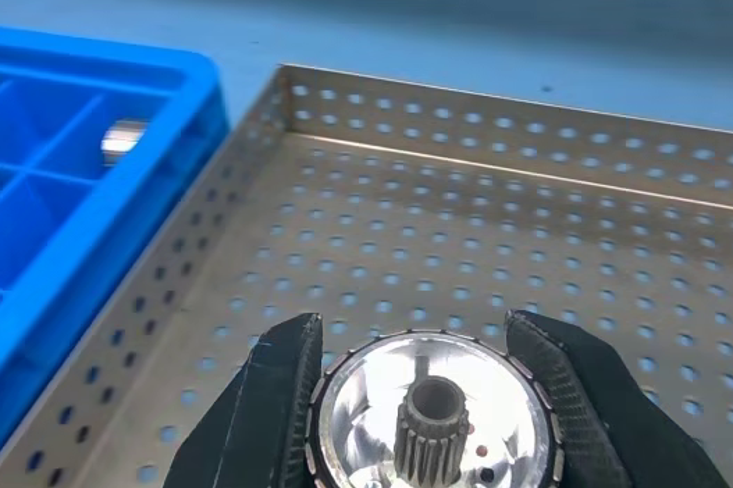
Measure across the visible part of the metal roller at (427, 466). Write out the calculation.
Physical size: about 3.4 cm
Opposite edges: (308, 466), (561, 466)
Size in the image = 561 - 308 = 253 px
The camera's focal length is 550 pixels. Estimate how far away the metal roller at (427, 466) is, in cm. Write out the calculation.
Distance from the camera = focal length * physical size / size in the image = 550 * 3.4 / 253 = 7.4 cm
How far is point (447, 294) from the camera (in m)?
0.25
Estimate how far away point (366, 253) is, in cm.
26.7
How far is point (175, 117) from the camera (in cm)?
23.7
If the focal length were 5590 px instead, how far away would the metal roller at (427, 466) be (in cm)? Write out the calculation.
Distance from the camera = focal length * physical size / size in the image = 5590 * 3.4 / 253 = 75.1 cm
